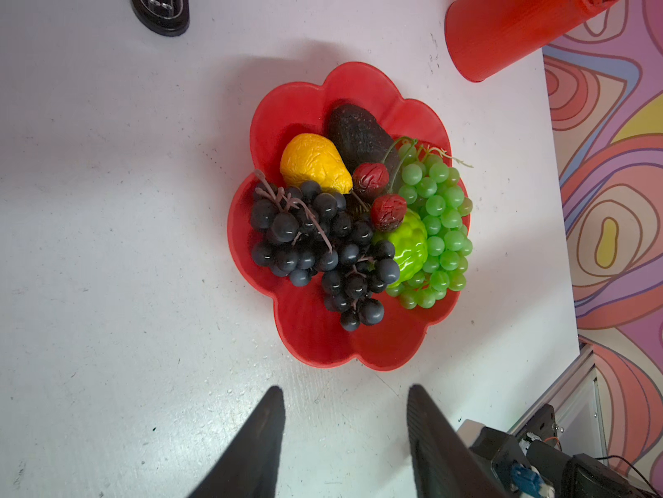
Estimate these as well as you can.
> Report the depth difference of point (35,330) with respect to point (420,411). A rough figure will do.
About 4 inches.
> Report the depth difference of point (514,69) with respect to point (169,112). A rough figure will do.
About 9 inches.
> Report the depth difference of point (590,247) with respect to point (85,83). A rough figure will do.
About 14 inches.
